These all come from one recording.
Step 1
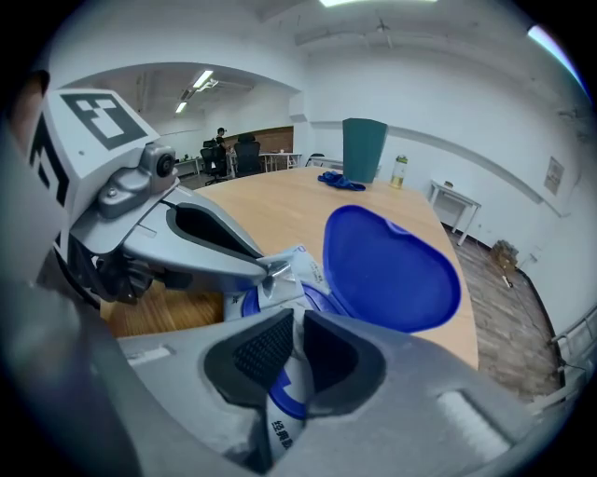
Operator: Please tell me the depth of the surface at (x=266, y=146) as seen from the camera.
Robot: Close to 3427 mm.
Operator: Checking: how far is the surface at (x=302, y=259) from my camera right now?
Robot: Maybe 139 mm.
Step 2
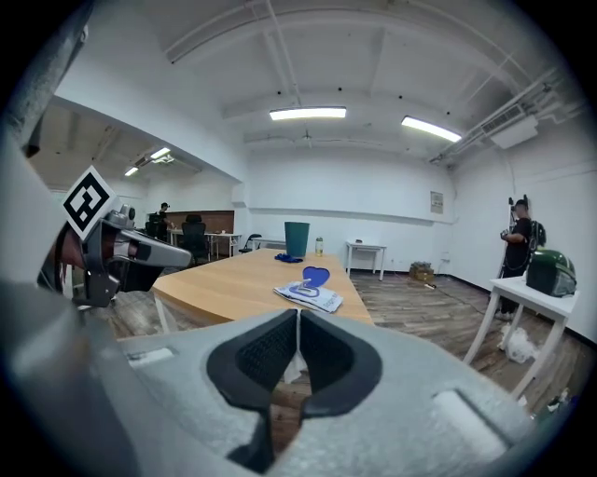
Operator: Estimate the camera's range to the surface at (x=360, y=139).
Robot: The depth is 2631 mm.
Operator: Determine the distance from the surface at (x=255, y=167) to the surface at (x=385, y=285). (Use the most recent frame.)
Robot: Estimated: 4102 mm.
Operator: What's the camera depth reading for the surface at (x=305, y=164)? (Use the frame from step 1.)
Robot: 3032 mm, roughly.
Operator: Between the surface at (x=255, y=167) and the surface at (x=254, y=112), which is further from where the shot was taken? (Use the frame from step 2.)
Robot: The surface at (x=255, y=167) is the farther one.
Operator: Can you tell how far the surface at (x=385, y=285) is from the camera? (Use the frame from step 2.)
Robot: Roughly 2400 mm from the viewpoint.
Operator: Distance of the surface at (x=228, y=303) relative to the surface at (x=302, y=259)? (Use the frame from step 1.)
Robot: 80 mm
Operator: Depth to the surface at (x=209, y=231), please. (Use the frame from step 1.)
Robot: The camera is 113 mm from the surface at (x=209, y=231).
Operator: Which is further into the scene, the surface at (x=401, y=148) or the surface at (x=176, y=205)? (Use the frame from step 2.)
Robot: The surface at (x=176, y=205) is farther.
